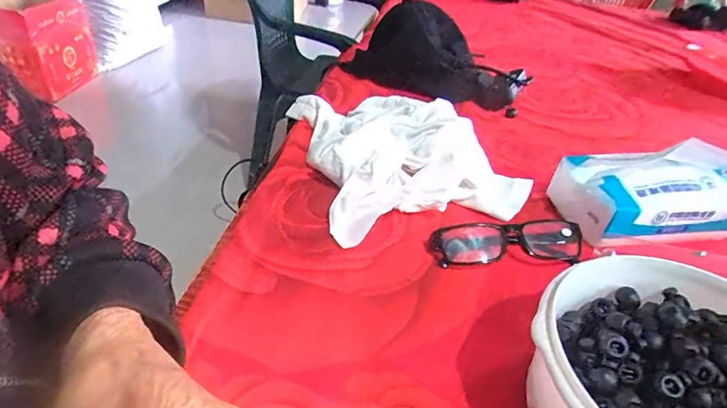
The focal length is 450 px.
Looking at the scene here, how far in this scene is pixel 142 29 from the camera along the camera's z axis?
1811 mm

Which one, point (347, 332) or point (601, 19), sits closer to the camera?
point (347, 332)

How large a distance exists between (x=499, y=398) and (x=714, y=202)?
0.990ft

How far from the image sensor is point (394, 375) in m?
0.294

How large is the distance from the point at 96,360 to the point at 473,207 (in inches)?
13.96

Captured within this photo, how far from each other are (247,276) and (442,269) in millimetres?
161

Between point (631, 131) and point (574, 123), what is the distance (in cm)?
7.9

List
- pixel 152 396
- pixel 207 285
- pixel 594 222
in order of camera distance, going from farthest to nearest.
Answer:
pixel 594 222 → pixel 207 285 → pixel 152 396

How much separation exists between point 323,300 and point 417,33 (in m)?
0.500

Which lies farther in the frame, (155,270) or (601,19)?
(601,19)

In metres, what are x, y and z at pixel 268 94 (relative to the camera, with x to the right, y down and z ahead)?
(-0.235, -0.271, 1.102)

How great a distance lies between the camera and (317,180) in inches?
18.47

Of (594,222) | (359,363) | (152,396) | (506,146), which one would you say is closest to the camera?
(152,396)

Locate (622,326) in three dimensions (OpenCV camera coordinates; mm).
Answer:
(161, 76, 277)

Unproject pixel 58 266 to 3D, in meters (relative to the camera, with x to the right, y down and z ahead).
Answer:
(-0.149, 0.031, 0.218)

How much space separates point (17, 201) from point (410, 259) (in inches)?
10.80

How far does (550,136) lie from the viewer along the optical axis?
2.025ft

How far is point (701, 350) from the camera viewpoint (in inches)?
10.36

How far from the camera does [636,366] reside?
0.858 ft

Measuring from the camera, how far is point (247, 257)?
0.363 metres

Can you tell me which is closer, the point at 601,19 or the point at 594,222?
the point at 594,222

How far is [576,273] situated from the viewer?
0.947ft

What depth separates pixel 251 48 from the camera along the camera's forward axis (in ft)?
7.733
